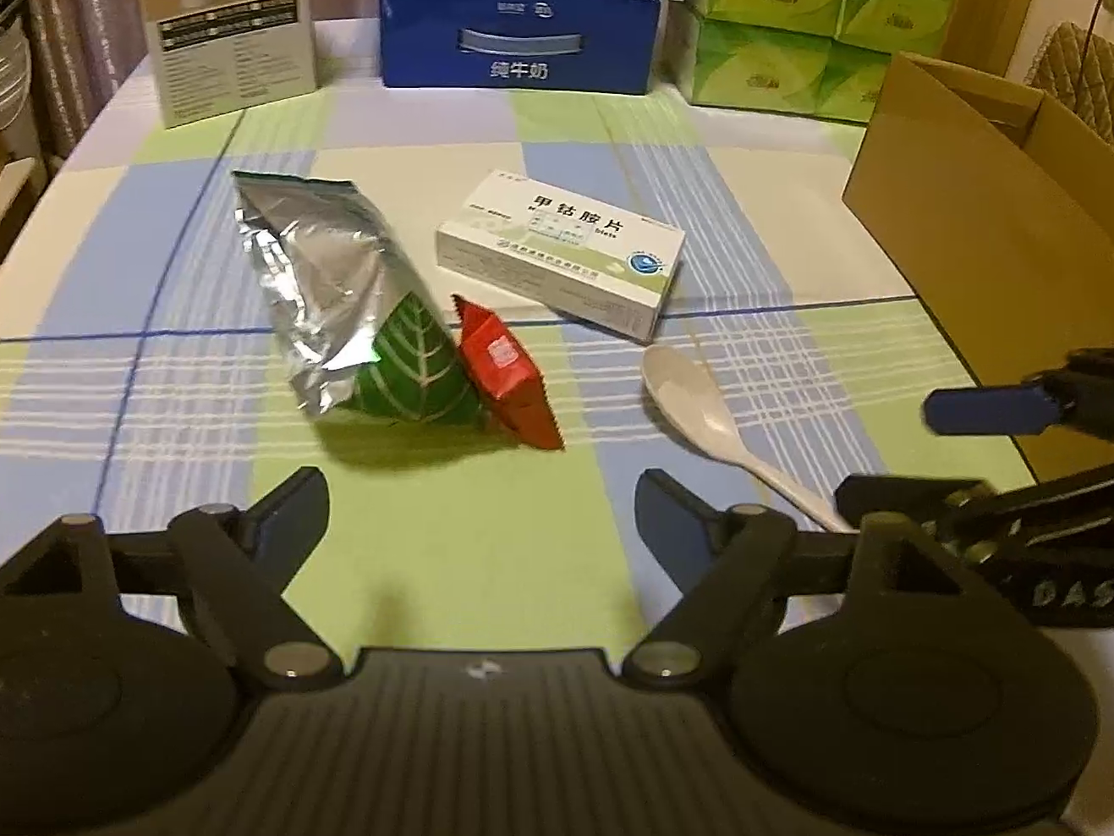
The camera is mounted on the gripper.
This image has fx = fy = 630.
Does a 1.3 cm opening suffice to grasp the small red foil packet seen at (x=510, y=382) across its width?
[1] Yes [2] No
2
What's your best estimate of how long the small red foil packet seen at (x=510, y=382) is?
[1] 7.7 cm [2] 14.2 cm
1
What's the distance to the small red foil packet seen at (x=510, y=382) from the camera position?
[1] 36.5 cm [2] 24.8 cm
2
